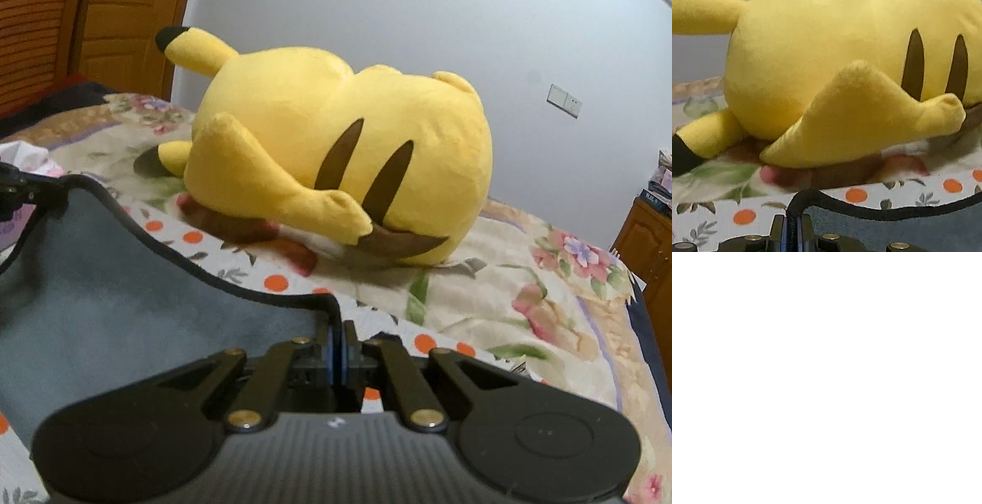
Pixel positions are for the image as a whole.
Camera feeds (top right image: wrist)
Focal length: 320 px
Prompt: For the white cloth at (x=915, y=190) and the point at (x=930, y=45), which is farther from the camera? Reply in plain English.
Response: The point at (x=930, y=45) is more distant.

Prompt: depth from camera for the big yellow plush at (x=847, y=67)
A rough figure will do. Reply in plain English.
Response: I'd say 264 millimeters.

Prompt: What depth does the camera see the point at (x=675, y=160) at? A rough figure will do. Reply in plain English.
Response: It's 367 millimeters away.

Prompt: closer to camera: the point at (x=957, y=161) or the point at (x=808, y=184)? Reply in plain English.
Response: The point at (x=808, y=184) is nearer the lens.

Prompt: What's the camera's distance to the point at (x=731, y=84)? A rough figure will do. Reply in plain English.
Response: 355 millimeters, roughly.

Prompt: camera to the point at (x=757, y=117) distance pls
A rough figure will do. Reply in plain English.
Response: I'd estimate 356 millimeters.

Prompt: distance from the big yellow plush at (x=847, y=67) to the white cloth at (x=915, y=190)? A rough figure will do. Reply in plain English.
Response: About 137 millimeters.

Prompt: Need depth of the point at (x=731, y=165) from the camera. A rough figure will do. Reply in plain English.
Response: It's about 377 millimeters away.

